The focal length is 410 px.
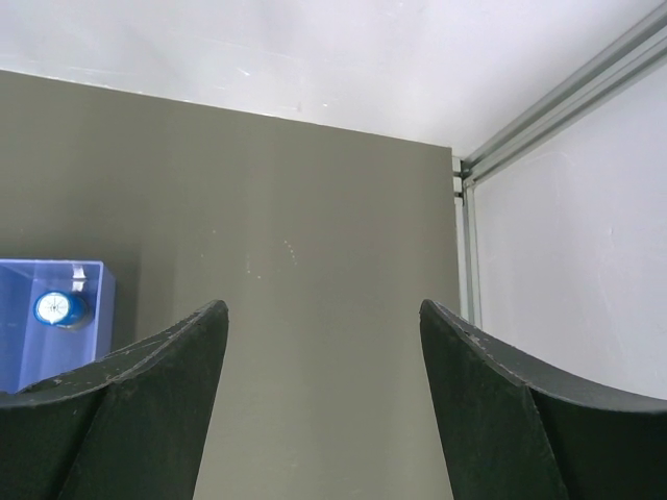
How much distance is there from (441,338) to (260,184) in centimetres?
36.6

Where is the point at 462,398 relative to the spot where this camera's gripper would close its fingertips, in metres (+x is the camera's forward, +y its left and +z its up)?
(-0.045, -0.037, -0.017)

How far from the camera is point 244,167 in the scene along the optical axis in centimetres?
45.6

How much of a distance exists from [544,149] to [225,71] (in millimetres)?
356

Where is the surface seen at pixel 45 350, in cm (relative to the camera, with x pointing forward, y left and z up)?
(36.2, 25.8, -8.7)

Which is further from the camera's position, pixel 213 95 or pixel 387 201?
pixel 387 201

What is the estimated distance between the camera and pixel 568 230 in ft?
1.364

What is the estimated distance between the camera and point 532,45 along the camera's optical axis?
362 mm

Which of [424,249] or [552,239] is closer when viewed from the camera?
[552,239]

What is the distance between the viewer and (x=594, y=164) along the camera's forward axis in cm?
39.1

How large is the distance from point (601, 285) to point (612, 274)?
15 millimetres

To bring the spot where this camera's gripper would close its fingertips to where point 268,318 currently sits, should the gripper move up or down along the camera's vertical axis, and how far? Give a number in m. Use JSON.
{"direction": "down", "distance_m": 0.047}

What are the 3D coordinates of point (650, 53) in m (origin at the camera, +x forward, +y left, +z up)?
(0.329, -0.259, 0.163)

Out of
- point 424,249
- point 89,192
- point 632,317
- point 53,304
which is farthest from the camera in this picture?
point 424,249

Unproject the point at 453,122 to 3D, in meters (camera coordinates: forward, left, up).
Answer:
(0.483, -0.143, 0.156)

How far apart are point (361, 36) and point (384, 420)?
1.238 ft

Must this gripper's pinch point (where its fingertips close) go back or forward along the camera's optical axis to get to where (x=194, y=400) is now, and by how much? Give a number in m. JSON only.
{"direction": "back", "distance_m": 0.038}

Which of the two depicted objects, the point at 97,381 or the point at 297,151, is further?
the point at 297,151

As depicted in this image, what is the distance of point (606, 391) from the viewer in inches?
2.87

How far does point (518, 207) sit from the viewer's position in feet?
1.607

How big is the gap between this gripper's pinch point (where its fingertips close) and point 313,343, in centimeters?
29.3

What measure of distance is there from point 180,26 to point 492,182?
1.334ft

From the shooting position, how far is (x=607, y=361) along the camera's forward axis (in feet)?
1.190

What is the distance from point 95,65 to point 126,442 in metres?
0.442

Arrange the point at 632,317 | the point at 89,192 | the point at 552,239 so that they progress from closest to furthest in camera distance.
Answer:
the point at 632,317 → the point at 89,192 → the point at 552,239

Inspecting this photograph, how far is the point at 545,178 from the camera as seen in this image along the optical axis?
1.480ft

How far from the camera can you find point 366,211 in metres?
0.483
